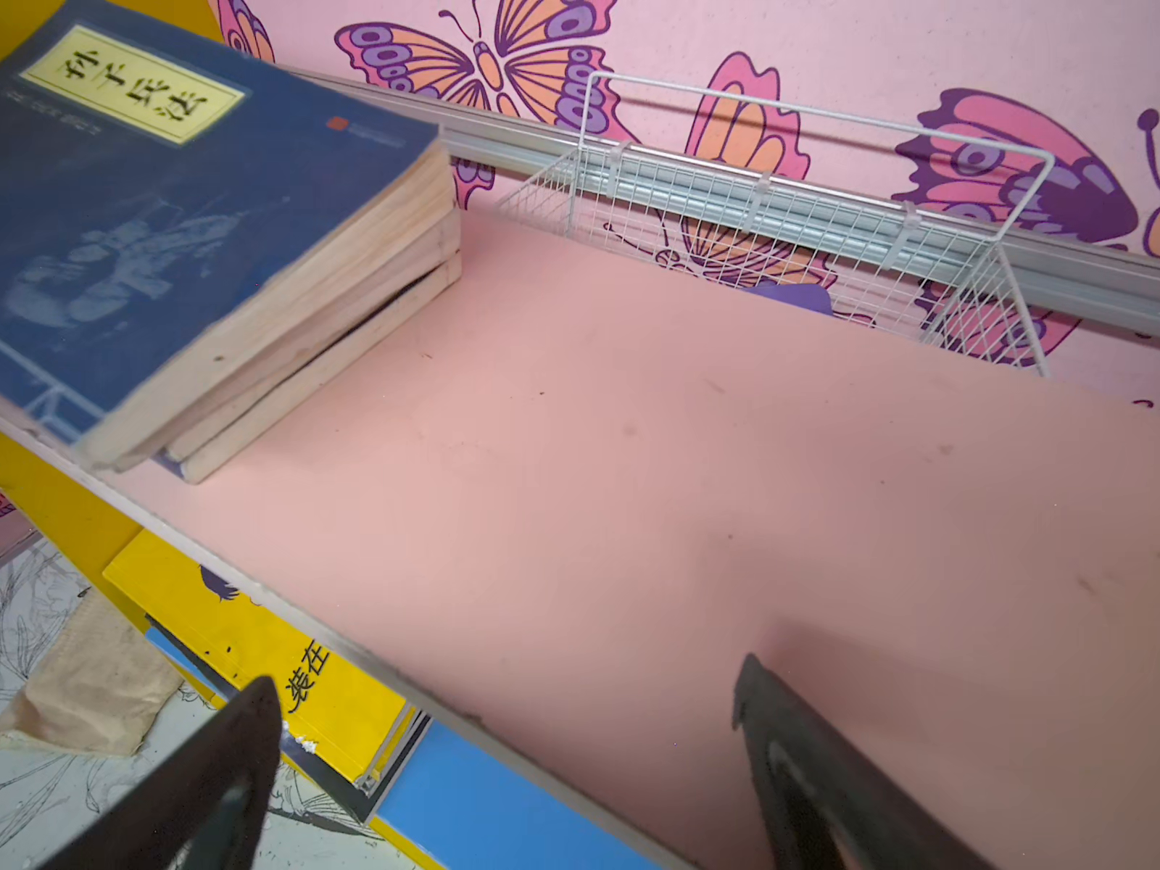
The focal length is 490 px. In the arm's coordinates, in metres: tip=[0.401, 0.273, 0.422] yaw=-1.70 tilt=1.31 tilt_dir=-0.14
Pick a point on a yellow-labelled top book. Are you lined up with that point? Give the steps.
Yellow-labelled top book: at (345, 711)
Where the gripper would land if lowered straight down: (502, 715)
Gap right in the image ≈ -0.079 m
Gap up in the image ≈ 0.067 m
Image right, in the arm's axes = (cos(yaw), sin(yaw)) = (cos(-1.70), sin(-1.70)) = (-0.129, -0.992)
Image up, in the arm's axes = (-sin(yaw), cos(yaw)) = (0.992, -0.129)
Move = gap right · image right + gap up · image up = -0.079 · (-0.129, -0.992) + 0.067 · (0.992, -0.129) = (0.077, 0.070) m
New position = tip + move = (0.401, 0.273) + (0.077, 0.070) = (0.478, 0.343) m
Distance to move = √(0.077² + 0.070²) = 0.104 m
Lined up (within 0.02 m)? 0.104 ≥ 0.02, so no
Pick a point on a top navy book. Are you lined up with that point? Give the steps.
Top navy book: at (65, 215)
Where the gripper would land if lowered straight down: (502, 715)
Gap right in the image ≈ -0.132 m
Gap up in the image ≈ 0.112 m
Image right, in the arm's axes = (cos(yaw), sin(yaw)) = (cos(-1.70), sin(-1.70)) = (-0.129, -0.992)
Image up, in the arm's axes = (-sin(yaw), cos(yaw)) = (0.992, -0.129)
Move = gap right · image right + gap up · image up = -0.132 · (-0.129, -0.992) + 0.112 · (0.992, -0.129) = (0.128, 0.116) m
New position = tip + move = (0.401, 0.273) + (0.128, 0.116) = (0.529, 0.389) m
Distance to move = √(0.128² + 0.116²) = 0.173 m
Lined up (within 0.02 m)? 0.173 ≥ 0.02, so no
